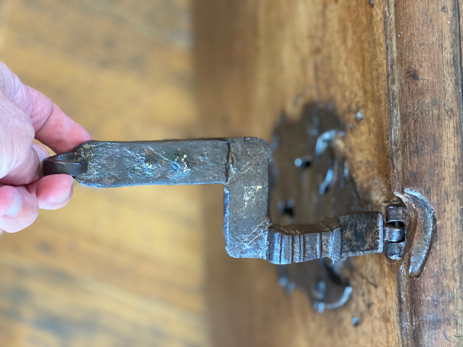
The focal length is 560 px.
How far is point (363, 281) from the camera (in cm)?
30.5
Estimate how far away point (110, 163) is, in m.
0.264
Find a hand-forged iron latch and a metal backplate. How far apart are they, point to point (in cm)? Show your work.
Hand-forged iron latch: pixel (238, 195), depth ≈ 26.9 cm
Metal backplate: pixel (313, 196), depth ≈ 35.9 cm
Gap across the image ≈ 4.9 cm
Depth gap = 35.9 - 26.9 = 9.0 cm
Total distance = sqrt(gap across the image^2 + depth gap^2) = sqrt(4.9^2 + 9.0^2) = 10.2 cm
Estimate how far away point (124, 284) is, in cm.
48.1
